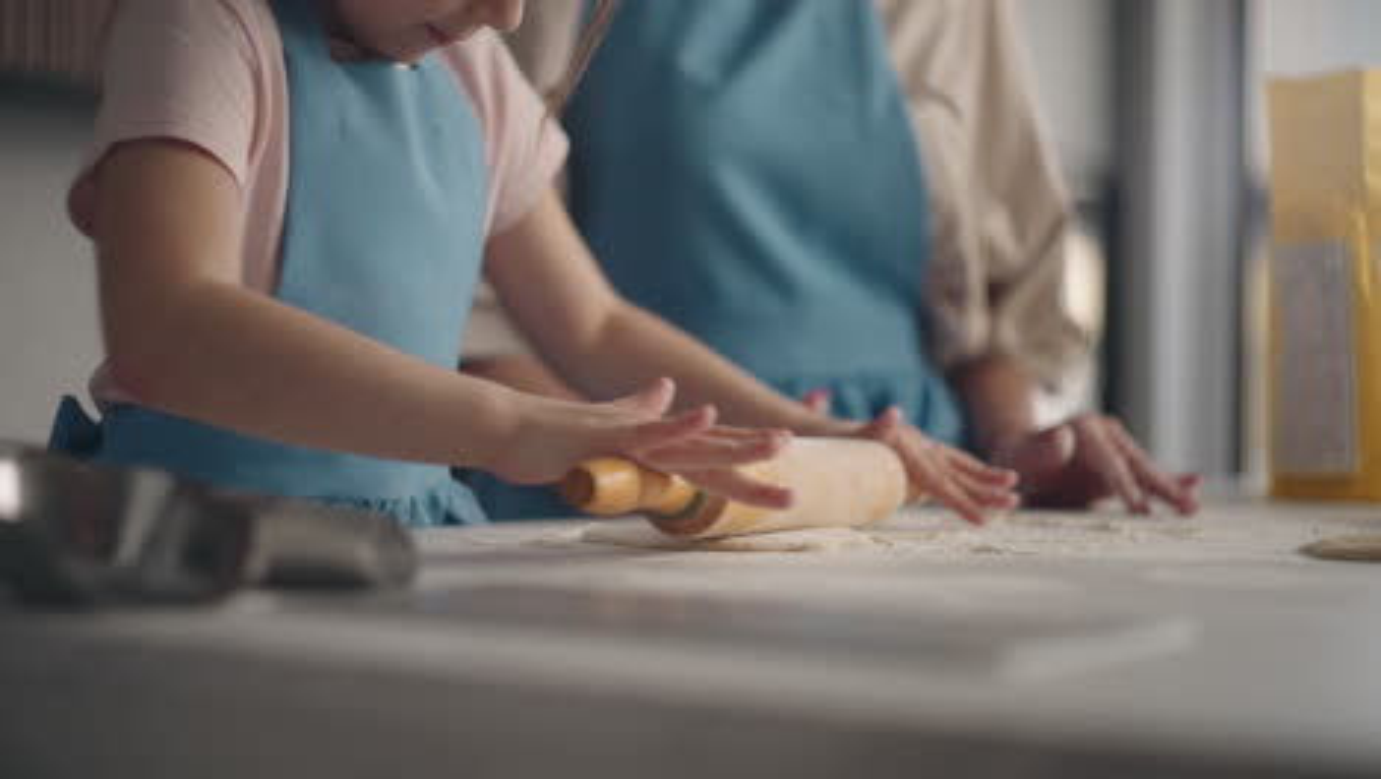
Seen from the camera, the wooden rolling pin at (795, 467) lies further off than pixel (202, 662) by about 1.6 ft.
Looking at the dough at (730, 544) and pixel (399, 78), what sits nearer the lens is the dough at (730, 544).
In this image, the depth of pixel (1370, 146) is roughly 6.4 ft.
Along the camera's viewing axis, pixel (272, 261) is 5.2 ft out.
